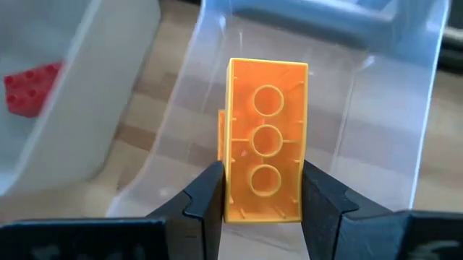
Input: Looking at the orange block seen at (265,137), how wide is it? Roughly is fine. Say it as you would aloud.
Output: Three centimetres
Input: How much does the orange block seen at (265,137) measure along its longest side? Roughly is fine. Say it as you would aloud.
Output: Six centimetres
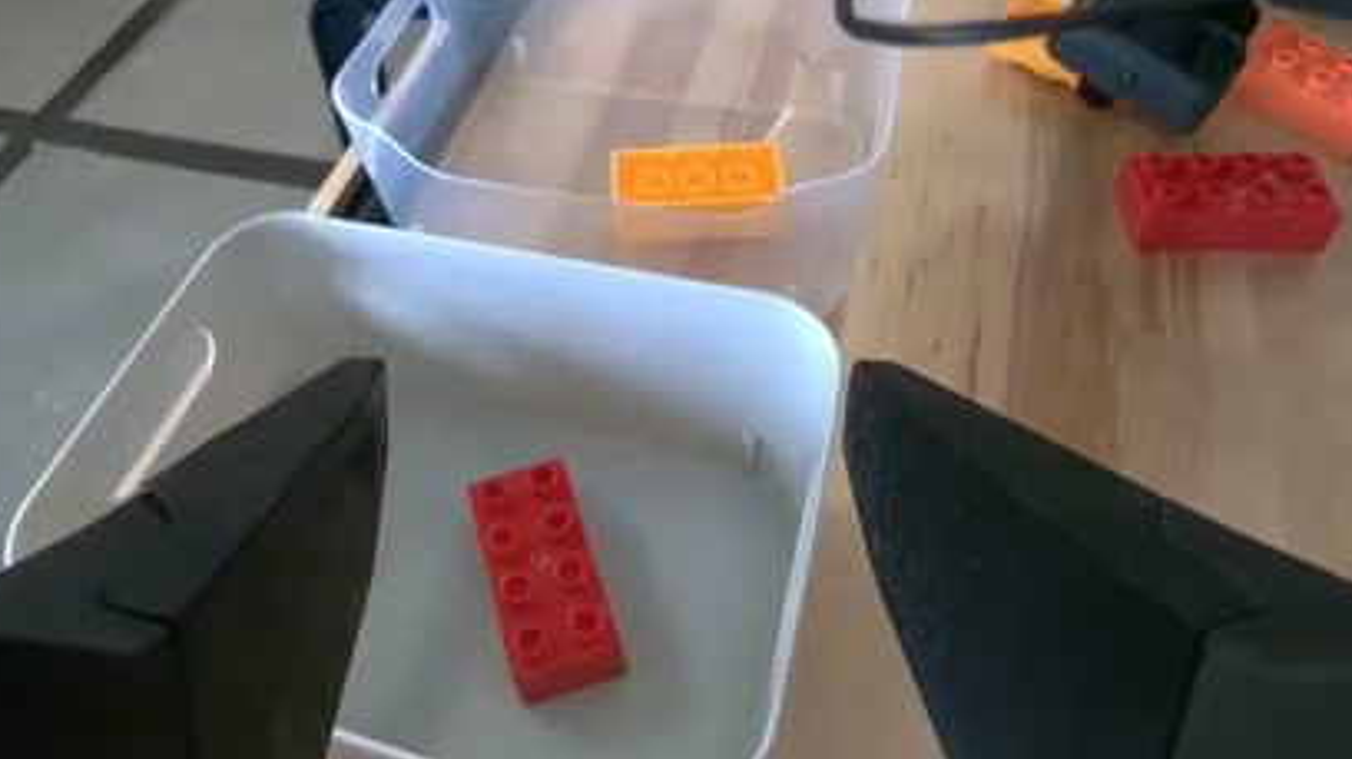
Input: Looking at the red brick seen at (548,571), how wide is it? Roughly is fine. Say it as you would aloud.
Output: Three centimetres
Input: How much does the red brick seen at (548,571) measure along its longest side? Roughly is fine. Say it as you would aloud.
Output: Seven centimetres
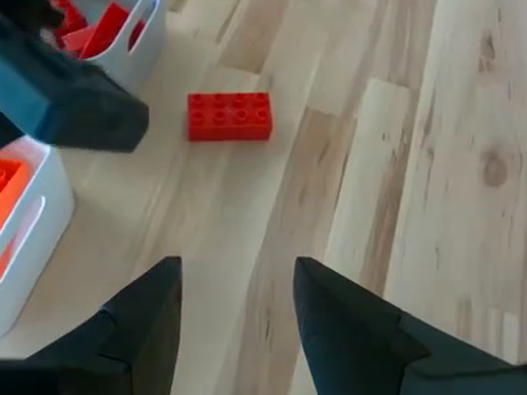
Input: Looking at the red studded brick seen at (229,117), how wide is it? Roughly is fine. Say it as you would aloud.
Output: Four centimetres
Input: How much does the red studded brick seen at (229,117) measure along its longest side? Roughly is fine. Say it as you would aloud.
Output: Six centimetres
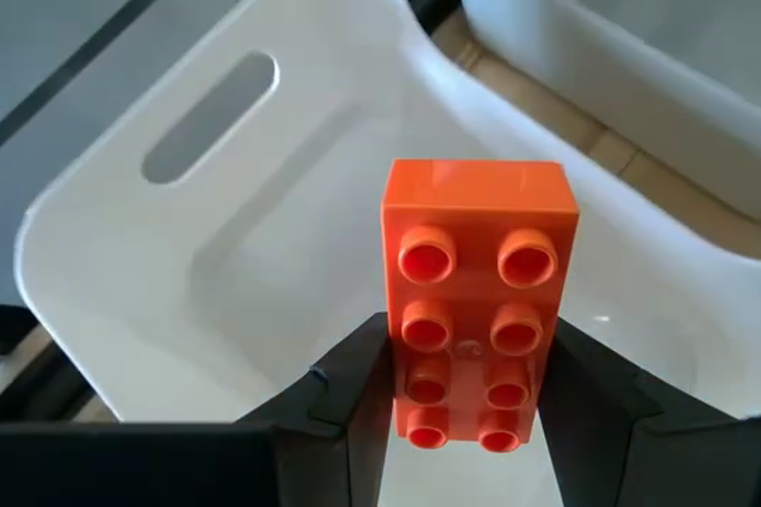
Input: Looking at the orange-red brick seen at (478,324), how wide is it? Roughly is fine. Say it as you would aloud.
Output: Three centimetres
